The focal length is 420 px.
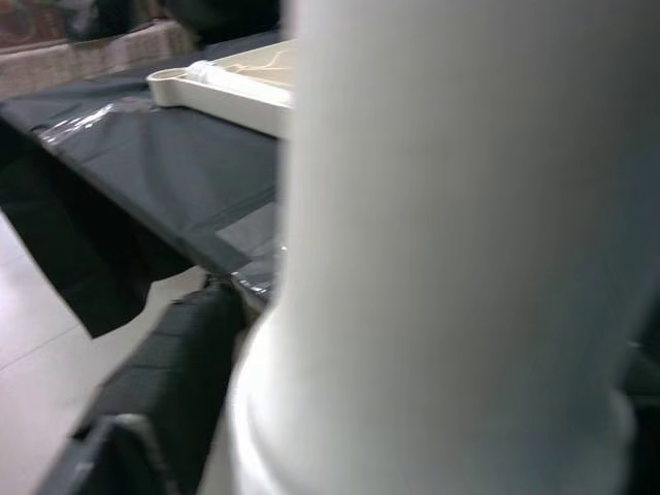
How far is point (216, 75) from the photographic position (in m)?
0.50

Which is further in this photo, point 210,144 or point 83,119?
point 83,119

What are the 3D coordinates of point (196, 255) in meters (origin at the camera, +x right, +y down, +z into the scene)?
(-0.098, 0.004, 0.296)

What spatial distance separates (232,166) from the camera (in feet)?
1.29

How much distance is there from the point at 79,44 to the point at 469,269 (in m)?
1.28

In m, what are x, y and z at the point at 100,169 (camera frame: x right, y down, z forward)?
(-0.230, -0.078, 0.407)

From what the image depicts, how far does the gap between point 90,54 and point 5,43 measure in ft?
0.56

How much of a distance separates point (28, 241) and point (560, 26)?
89.2 centimetres

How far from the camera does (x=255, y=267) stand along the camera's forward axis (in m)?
0.27

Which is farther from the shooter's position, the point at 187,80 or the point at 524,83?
the point at 187,80

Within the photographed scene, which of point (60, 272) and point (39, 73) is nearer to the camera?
point (60, 272)

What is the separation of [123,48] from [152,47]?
7.8cm

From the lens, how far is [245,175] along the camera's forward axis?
0.37m

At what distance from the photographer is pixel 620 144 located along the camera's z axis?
0.305 feet

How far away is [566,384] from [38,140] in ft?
2.00

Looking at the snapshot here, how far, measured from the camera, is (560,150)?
0.09 m

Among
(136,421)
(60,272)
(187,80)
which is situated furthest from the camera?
(60,272)

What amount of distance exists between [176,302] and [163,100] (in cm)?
54.0

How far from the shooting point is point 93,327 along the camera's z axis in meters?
0.87

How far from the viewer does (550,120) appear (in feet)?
0.29

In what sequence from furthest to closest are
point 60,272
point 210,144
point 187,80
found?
point 60,272 → point 187,80 → point 210,144

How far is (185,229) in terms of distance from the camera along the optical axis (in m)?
0.31

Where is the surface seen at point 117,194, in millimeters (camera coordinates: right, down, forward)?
(-194, -49, 371)
